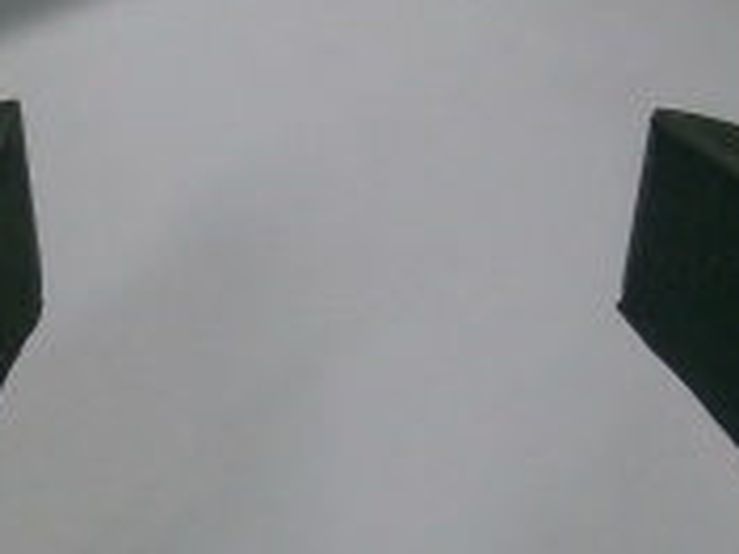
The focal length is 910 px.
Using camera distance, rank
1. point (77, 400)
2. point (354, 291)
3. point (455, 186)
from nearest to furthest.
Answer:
point (77, 400) < point (354, 291) < point (455, 186)

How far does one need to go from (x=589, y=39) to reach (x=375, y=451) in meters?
0.15

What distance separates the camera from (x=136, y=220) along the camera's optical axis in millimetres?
201

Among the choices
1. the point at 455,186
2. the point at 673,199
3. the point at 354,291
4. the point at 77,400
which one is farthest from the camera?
the point at 455,186

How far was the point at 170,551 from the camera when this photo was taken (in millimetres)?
170

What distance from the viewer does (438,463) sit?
0.647 ft

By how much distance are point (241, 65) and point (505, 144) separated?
74mm

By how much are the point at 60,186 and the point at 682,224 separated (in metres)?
0.14

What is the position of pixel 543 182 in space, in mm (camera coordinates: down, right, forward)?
(-25, 45, 246)

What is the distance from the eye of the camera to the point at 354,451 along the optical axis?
0.19m

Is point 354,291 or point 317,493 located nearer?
point 317,493

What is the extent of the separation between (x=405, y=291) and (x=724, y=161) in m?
0.12

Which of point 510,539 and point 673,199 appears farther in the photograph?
point 510,539

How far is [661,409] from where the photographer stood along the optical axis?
0.730 feet

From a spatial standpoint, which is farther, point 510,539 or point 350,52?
point 350,52

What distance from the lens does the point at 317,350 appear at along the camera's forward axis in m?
0.20

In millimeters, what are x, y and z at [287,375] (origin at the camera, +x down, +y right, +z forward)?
(21, -18, 195)

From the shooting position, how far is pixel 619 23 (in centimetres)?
29.0

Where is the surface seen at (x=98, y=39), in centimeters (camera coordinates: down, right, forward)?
(-6.0, -6.9, 22.1)

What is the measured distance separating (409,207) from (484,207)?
2.1cm

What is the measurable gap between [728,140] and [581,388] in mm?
123

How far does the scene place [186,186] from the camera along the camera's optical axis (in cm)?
20.9

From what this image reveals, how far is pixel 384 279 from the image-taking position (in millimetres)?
215
